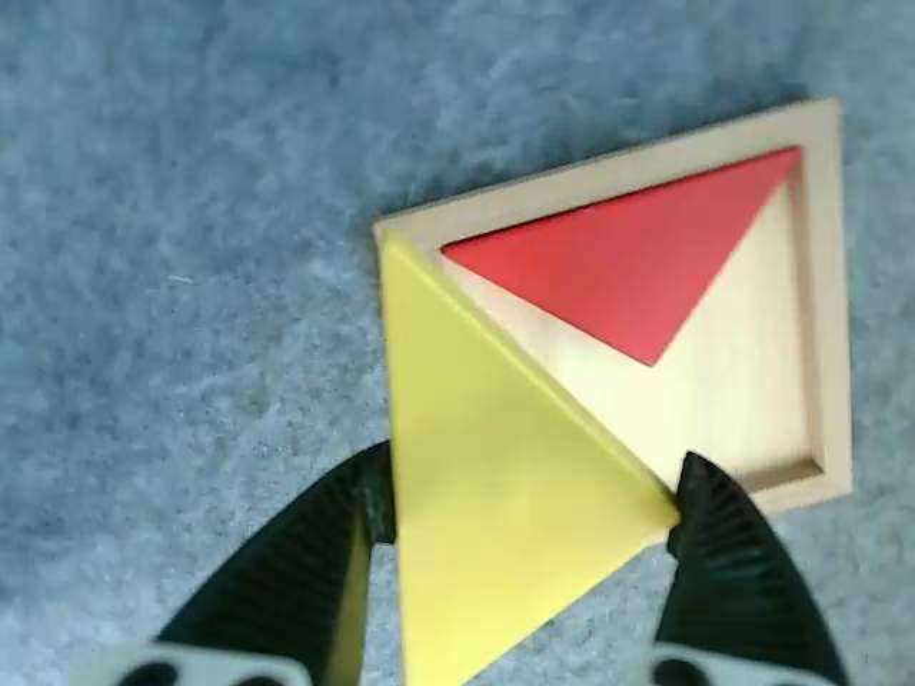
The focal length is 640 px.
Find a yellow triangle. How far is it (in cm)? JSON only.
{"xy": [486, 488], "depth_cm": 11.1}
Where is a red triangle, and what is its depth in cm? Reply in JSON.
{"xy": [629, 273], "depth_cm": 16.9}
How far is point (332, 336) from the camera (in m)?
0.18
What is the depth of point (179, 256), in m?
0.17
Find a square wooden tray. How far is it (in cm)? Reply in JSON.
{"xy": [828, 286], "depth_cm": 17.9}
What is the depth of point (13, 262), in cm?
16.3
